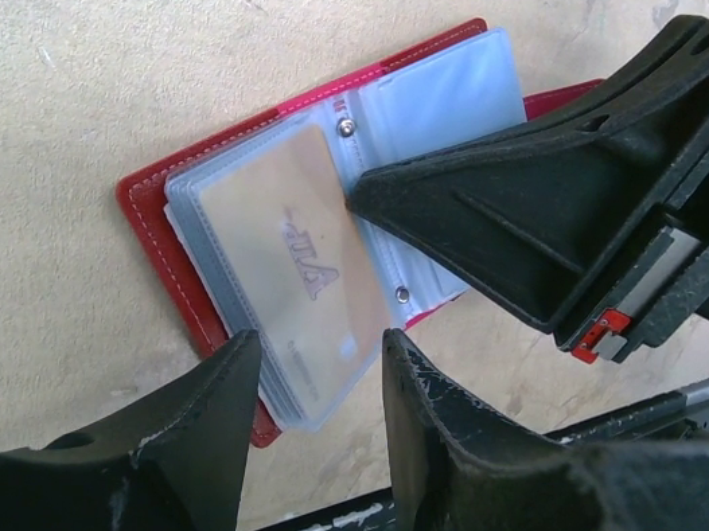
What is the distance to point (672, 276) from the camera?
0.15 m

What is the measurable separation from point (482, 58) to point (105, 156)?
0.430 feet

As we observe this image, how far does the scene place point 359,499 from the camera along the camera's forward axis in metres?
0.23

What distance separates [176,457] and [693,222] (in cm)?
14.7

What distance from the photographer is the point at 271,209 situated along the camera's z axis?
16.0 centimetres

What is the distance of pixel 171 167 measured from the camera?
14.9 centimetres

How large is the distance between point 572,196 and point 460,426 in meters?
0.10

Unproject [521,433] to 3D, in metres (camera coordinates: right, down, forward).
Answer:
(0.024, 0.025, 0.077)

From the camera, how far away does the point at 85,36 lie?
134mm

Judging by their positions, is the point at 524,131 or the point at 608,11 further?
the point at 608,11

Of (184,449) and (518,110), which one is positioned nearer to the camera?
(184,449)

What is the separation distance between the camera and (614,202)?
0.511ft

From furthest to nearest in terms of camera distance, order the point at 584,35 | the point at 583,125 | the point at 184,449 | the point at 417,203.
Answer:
the point at 584,35 > the point at 417,203 > the point at 583,125 > the point at 184,449

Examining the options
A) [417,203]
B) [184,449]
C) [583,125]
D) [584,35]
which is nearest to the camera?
[184,449]

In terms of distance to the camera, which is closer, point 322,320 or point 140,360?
point 140,360

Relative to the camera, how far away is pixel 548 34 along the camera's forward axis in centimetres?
24.4

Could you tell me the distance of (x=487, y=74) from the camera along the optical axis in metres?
0.19

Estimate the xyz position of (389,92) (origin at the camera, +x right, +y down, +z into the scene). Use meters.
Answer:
(0.012, -0.061, 0.181)

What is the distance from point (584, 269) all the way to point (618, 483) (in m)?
0.14

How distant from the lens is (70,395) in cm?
14.9

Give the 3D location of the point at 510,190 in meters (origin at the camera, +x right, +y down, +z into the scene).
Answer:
(0.049, -0.024, 0.165)

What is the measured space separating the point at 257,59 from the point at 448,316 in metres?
0.14

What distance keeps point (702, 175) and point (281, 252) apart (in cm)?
12.1
